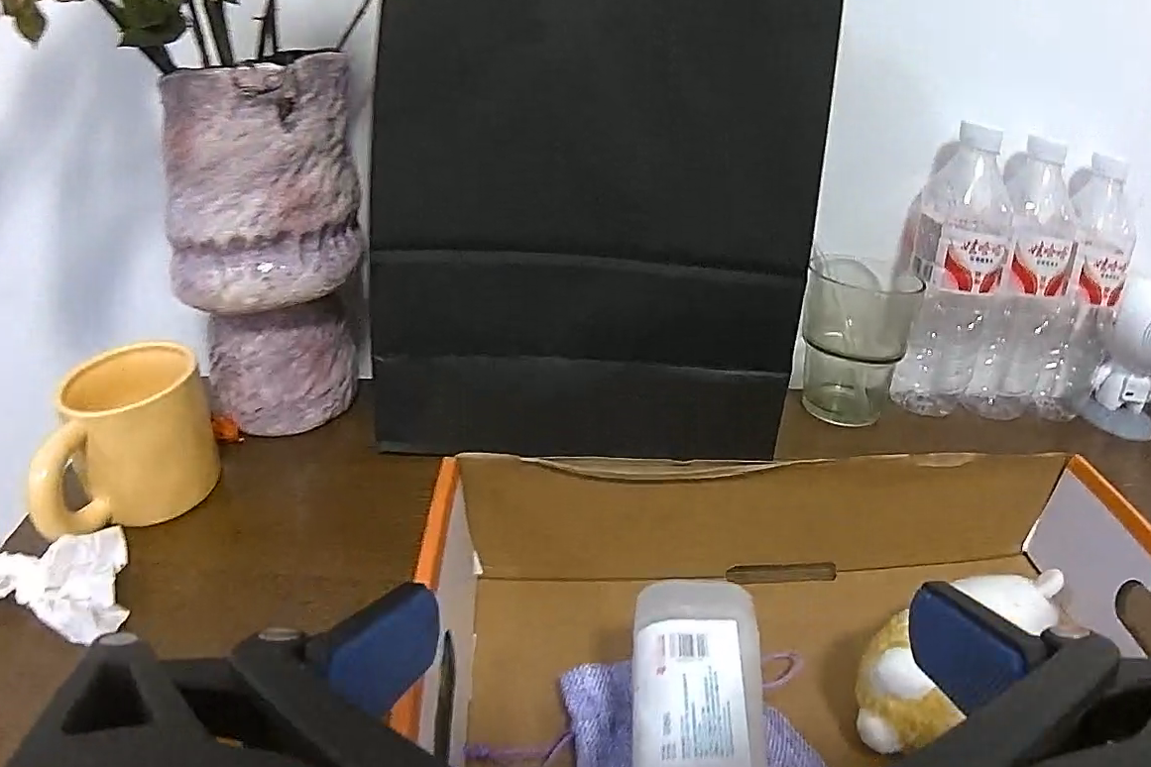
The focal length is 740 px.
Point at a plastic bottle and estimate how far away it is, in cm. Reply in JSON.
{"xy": [701, 702], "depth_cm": 21.4}
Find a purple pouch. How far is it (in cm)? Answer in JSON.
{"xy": [600, 717], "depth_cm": 26.3}
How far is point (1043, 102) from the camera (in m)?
0.498
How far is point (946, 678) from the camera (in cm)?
11.8
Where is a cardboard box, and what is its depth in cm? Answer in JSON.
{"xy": [777, 515], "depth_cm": 35.8}
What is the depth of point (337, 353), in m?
0.457
